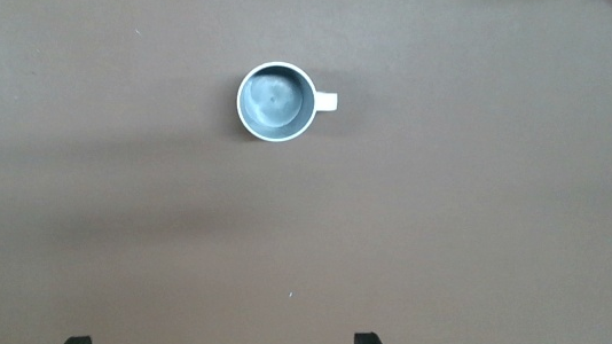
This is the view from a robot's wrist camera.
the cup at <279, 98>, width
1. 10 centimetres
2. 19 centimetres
1.
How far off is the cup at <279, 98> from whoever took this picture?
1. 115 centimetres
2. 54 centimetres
2.
